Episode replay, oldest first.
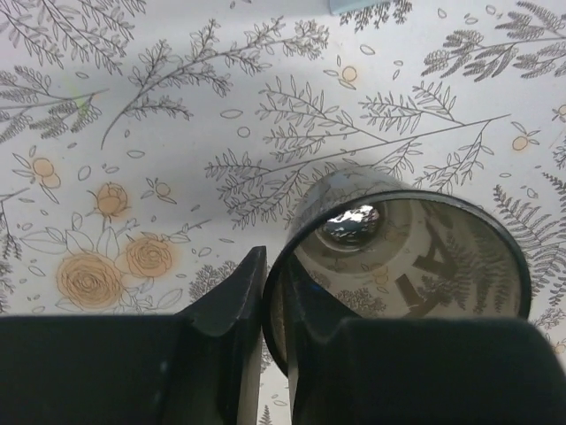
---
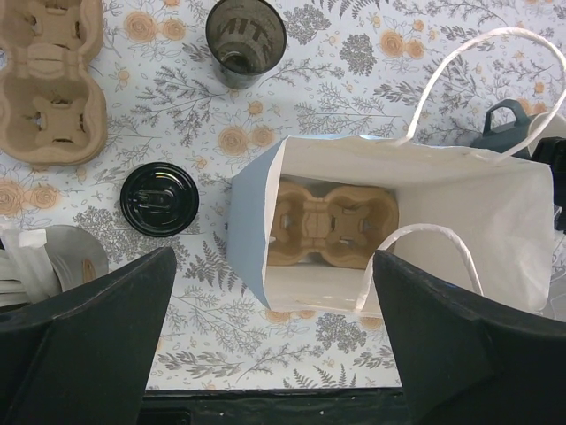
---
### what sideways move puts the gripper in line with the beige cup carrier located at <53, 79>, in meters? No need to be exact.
left 0.24 meters

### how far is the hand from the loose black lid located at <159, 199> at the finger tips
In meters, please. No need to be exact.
0.31 meters

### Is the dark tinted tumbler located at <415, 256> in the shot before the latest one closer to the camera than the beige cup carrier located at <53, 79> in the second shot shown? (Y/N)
Y

